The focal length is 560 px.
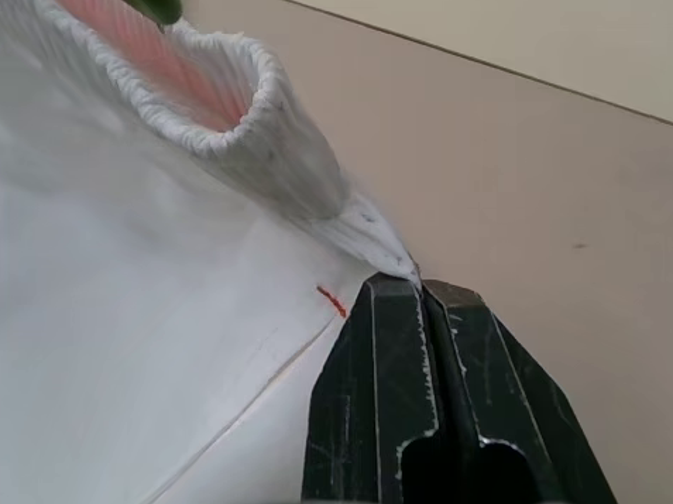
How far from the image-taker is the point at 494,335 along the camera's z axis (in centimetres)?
6.9

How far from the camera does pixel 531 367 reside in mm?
66

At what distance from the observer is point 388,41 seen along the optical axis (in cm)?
28.9

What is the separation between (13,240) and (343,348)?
0.589ft

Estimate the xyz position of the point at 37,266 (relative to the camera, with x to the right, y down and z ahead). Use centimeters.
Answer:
(-10.3, 0.5, 20.0)

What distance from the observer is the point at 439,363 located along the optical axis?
0.224 feet

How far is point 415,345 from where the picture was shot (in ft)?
0.22

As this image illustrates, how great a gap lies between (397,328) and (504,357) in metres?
0.01

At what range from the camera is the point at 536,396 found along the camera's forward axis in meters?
0.06

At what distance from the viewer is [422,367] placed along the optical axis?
64 mm

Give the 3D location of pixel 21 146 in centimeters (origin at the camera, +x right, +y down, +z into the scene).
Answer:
(-11.7, -3.9, 21.5)

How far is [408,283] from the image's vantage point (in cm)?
8.3

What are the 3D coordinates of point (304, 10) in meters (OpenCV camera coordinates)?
(-0.018, -0.134, 0.312)

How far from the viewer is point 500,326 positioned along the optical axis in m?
0.07

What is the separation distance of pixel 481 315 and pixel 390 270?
0.77 inches
